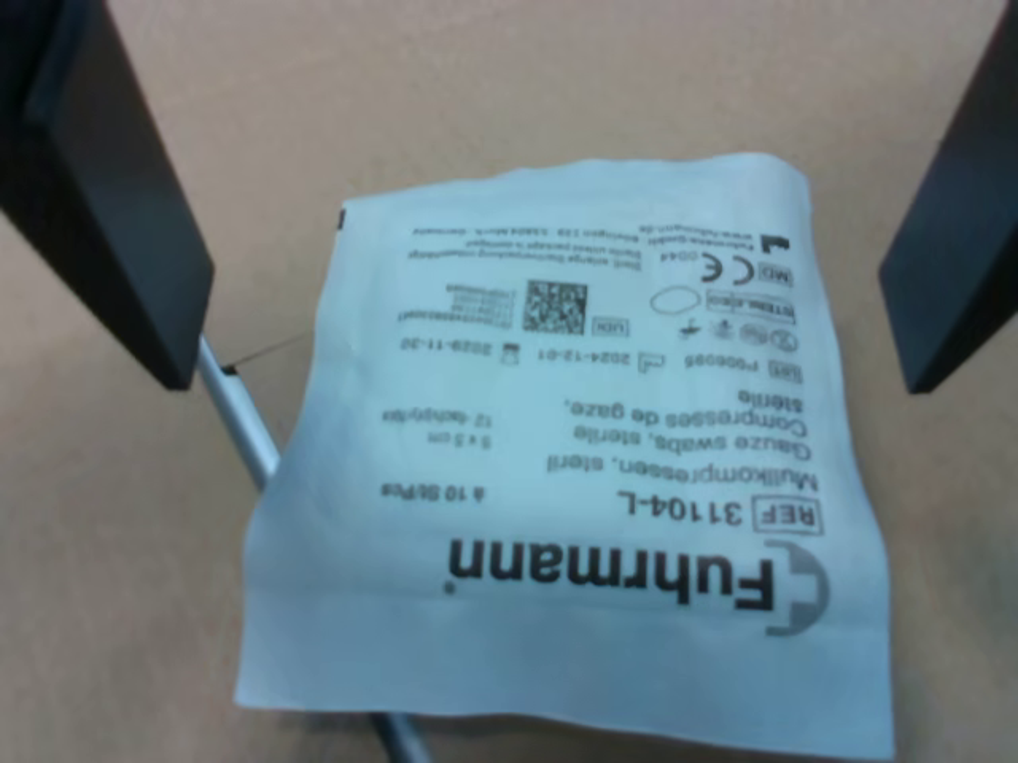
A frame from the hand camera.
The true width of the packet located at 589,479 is 68 mm.
